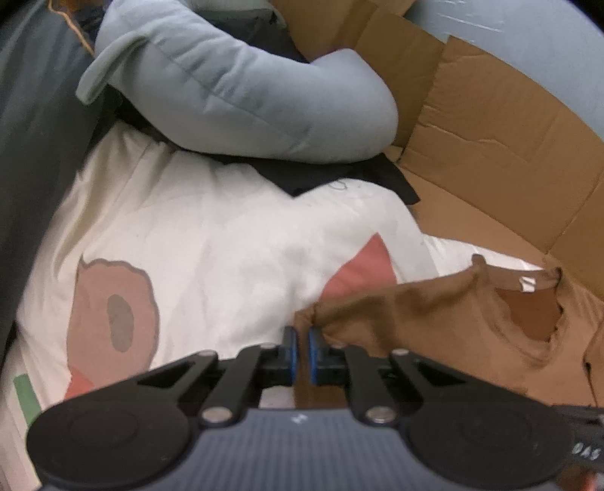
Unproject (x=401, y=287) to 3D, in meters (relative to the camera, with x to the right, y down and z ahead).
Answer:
(0.069, 0.016, 0.178)

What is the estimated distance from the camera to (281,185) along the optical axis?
0.606 ft

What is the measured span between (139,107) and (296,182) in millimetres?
125

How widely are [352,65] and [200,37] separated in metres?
0.149

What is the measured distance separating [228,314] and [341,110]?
15.5 centimetres

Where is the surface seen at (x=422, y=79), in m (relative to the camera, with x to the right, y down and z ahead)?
(0.155, -0.233, 0.267)

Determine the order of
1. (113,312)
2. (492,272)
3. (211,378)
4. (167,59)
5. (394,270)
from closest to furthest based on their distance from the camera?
1. (211,378)
2. (167,59)
3. (113,312)
4. (394,270)
5. (492,272)

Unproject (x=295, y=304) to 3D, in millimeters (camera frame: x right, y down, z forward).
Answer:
(-2, 24, 159)

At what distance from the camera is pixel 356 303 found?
0.164 metres

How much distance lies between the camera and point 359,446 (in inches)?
1.85

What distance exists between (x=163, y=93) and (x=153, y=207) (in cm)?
7.8

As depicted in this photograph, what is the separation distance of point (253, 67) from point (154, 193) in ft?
0.366

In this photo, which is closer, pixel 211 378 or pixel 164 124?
pixel 211 378

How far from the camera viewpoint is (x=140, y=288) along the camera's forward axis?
147 millimetres

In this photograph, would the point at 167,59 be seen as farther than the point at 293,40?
No

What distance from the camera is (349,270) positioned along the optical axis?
0.172 metres

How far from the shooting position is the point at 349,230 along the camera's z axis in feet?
0.591

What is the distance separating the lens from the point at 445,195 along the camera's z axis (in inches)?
14.21

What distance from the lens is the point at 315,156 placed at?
0.185 metres

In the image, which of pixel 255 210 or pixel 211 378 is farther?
pixel 255 210

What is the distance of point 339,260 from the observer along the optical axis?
6.79 inches

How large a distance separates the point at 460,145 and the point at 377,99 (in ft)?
0.621

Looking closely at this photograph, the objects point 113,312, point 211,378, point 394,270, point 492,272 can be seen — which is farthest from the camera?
point 492,272
